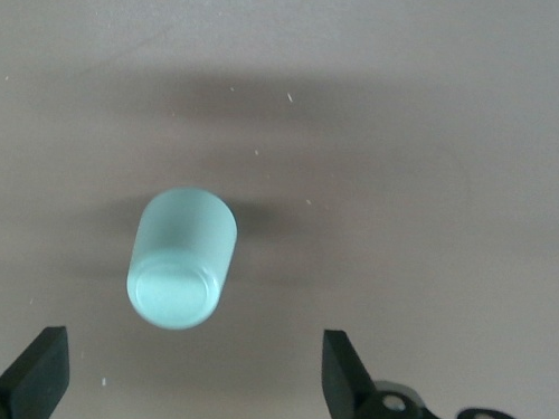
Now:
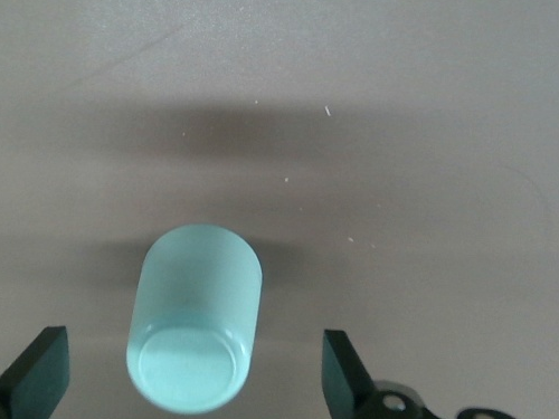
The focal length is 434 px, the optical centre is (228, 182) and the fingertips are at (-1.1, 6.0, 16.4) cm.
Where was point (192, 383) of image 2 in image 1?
[176, 305]
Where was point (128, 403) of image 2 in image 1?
[127, 332]
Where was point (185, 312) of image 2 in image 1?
[172, 253]
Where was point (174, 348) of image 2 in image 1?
[163, 279]
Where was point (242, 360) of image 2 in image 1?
[213, 289]
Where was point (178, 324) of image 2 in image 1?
[166, 263]
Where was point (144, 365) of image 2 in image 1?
[140, 291]
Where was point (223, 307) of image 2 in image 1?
[201, 251]
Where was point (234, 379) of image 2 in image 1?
[207, 303]
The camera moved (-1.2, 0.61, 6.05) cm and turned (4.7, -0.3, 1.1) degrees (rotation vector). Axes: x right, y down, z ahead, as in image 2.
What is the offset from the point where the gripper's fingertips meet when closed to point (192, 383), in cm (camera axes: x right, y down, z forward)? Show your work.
Same point in image 1: (176, 305)
Lens distortion: small
Corrected for the turn = (176, 305) rotated by (-4.7, 0.3, -1.1) degrees = (180, 345)
Shift in y = 345 - 383 = -38 px
Pixels from centre = 345 - 182 = 163 px
Depth = (focal length * move down - pixels from centre * move ahead) / shift = (434 * 0.61 - 163 * 6.05) / (-38) = (264.74 - 986.15) / (-38) = -721.41 / (-38) = 19.0 cm
Right of the camera = (x - centre x) * depth / focal length = (192 - 228) * 19.0 / 434 = -1.6 cm
Down from the camera = (y - centre y) * depth / focal length = (383 - 182) * 19.0 / 434 = 8.8 cm
From the fingertips = (right, down, depth) - fingertips = (-1.6, 8.8, 19.0) - (-1.1, 6.0, 16.4) = (-0.5, 2.8, 2.6) cm
Would closing now pinch that exact spot? no
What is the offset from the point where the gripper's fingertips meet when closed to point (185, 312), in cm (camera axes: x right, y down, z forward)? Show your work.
Same point in image 1: (172, 253)
Lens distortion: small
Corrected for the turn = (172, 253) rotated by (-4.7, 0.3, -1.1) degrees = (175, 291)
Shift in y = 291 - 312 = -21 px
Pixels from centre = 291 - 182 = 109 px
Depth = (focal length * move down - pixels from centre * move ahead) / shift = (434 * 0.61 - 109 * 6.05) / (-21) = (264.74 - 659.45) / (-21) = -394.71 / (-21) = 18.8 cm
Right of the camera = (x - centre x) * depth / focal length = (185 - 228) * 18.8 / 434 = -1.9 cm
Down from the camera = (y - centre y) * depth / focal length = (312 - 182) * 18.8 / 434 = 5.6 cm
From the fingertips = (right, down, depth) - fingertips = (-1.9, 5.6, 18.8) - (-1.1, 6.0, 16.4) = (-0.8, -0.4, 2.4) cm
Would closing now pinch that exact spot? no
